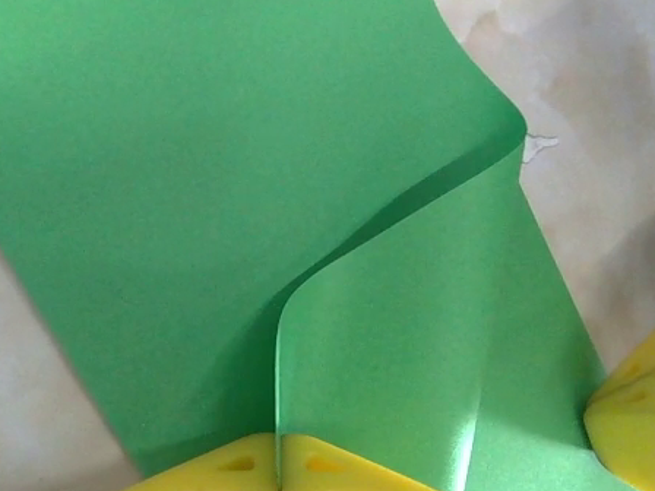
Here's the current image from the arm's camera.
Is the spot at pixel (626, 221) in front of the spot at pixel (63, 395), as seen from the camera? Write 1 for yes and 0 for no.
0
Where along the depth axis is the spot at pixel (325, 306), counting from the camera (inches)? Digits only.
4.0
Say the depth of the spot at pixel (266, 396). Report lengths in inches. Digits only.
3.9
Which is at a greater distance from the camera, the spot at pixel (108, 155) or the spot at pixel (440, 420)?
spot at pixel (440, 420)
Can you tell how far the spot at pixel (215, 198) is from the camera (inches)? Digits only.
3.8
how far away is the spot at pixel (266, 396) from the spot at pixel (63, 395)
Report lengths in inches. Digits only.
1.3
